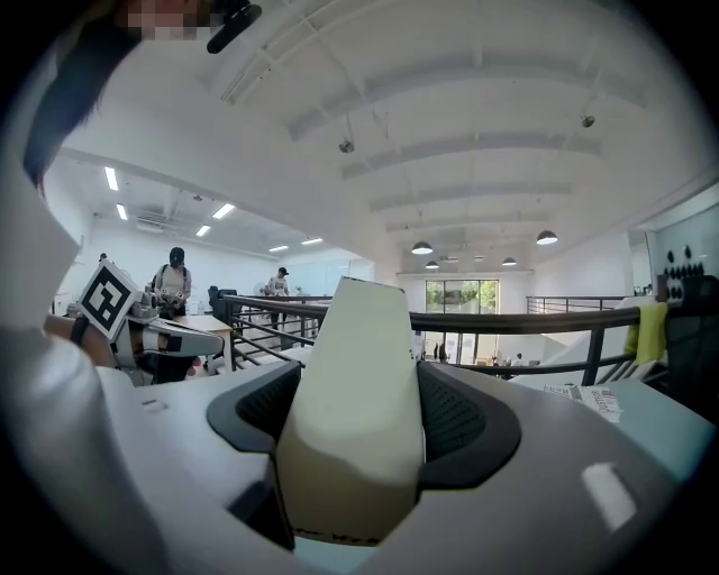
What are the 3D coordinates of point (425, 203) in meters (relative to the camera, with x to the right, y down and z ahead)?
(1.595, -1.908, 3.870)

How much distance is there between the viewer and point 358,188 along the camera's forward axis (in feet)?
11.865

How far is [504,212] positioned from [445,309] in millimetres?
3637

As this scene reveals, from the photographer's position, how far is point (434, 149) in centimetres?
232.0

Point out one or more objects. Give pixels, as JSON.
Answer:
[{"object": "case", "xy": [354, 405]}]

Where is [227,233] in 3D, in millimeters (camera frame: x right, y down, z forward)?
(-4589, -1603, 4765)

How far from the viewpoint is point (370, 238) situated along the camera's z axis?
471.2 cm

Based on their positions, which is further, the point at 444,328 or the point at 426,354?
the point at 426,354

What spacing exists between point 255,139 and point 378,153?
2013 millimetres

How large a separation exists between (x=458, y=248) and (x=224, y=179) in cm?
628.2

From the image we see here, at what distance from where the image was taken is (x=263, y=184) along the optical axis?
74.33 inches

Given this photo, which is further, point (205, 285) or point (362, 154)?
point (205, 285)

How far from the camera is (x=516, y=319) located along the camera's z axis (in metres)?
0.494

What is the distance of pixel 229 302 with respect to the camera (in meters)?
1.554

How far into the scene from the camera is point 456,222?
4225 mm

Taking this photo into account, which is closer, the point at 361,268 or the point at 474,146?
the point at 474,146

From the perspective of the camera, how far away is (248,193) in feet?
5.681

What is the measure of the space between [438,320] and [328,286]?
458.5 cm
